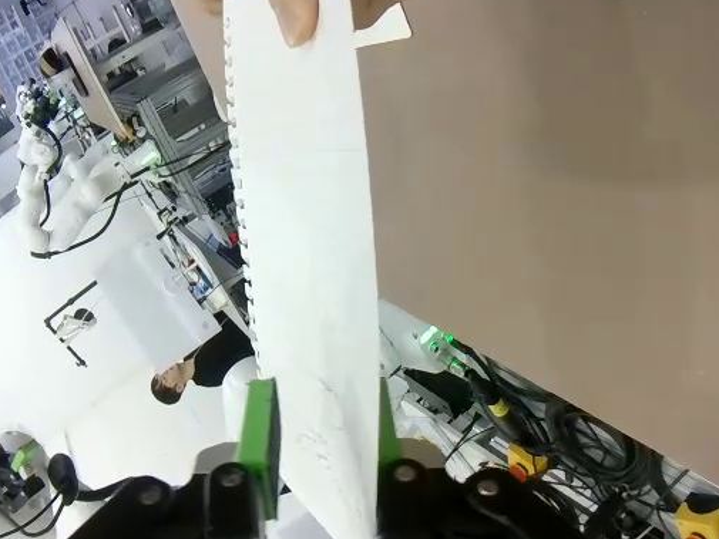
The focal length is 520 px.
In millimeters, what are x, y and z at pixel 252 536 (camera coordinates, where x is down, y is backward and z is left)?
(49, -85, 20)

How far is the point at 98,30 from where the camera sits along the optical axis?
3.386 meters

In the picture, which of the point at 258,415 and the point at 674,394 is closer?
the point at 258,415

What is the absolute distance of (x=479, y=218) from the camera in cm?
43.9

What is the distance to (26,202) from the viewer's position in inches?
93.58

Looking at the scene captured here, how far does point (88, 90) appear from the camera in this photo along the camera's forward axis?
7.804ft

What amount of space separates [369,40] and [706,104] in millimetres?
284

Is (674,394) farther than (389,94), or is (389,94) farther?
(389,94)

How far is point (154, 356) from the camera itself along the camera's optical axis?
296.7 centimetres

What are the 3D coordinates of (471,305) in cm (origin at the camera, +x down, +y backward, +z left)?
(3.8, -54.4, -12.0)

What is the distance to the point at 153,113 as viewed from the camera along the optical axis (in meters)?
2.530

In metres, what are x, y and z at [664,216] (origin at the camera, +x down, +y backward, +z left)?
(-0.033, -0.268, -0.180)

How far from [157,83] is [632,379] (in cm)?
286.5

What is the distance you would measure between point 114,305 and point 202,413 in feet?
3.007

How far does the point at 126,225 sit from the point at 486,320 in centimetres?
292.9

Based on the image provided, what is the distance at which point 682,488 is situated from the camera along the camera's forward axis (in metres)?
0.613

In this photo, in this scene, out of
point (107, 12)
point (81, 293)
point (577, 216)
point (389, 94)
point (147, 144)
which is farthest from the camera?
point (107, 12)

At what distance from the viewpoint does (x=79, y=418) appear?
120.82 inches

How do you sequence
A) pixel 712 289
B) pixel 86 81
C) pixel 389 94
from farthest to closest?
pixel 86 81 → pixel 389 94 → pixel 712 289

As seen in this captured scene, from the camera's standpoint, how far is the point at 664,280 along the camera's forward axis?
0.970ft

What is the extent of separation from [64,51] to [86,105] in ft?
1.400

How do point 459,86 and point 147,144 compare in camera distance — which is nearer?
point 459,86

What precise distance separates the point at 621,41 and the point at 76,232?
2.951 m
